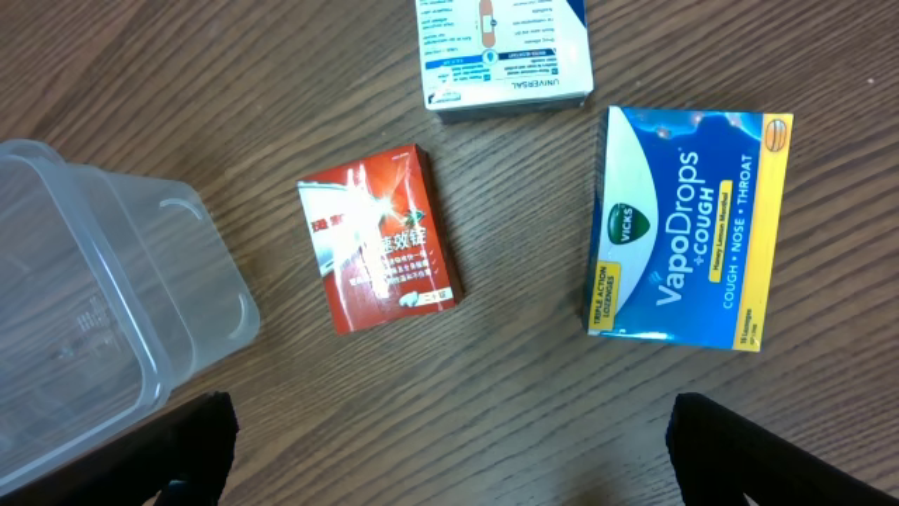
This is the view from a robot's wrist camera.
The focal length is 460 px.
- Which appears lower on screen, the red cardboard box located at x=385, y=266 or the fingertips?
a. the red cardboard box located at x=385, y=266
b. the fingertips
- b.
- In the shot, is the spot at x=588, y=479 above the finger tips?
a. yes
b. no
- b.
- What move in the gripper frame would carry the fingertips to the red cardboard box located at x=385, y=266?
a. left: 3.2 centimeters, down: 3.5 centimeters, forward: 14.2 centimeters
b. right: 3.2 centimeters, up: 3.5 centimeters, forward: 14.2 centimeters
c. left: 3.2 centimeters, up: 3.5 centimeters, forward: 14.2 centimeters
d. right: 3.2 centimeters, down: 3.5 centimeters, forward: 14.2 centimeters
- a.
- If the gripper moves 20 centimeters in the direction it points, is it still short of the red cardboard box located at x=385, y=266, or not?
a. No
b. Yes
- a.
